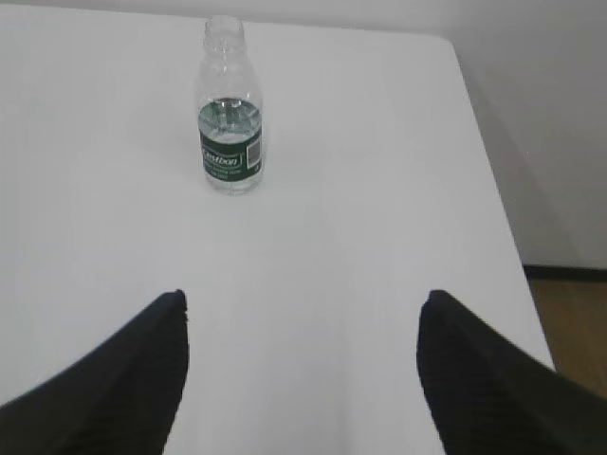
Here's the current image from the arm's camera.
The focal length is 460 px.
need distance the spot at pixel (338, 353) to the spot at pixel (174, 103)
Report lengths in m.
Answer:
0.332
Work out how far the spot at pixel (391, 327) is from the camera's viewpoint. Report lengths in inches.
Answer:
15.0
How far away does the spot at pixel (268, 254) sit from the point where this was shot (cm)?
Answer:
41.7
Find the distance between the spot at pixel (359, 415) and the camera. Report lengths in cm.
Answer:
33.9
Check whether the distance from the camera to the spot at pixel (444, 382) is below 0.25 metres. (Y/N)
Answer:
Y
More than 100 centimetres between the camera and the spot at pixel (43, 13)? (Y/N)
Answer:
N
